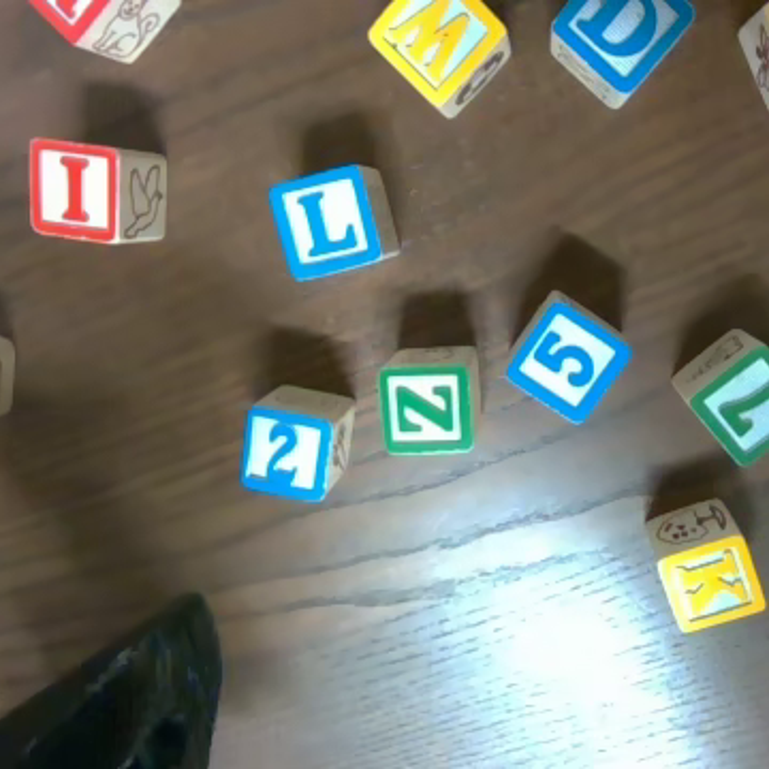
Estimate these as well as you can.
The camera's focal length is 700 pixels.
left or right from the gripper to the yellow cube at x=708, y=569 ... right
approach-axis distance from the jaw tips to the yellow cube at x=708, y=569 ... 11.3 cm
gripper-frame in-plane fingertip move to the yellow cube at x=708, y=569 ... right 7.4 cm / down 8.2 cm
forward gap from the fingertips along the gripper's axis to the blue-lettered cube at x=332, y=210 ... 14.4 cm
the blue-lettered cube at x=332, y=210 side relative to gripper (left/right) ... left
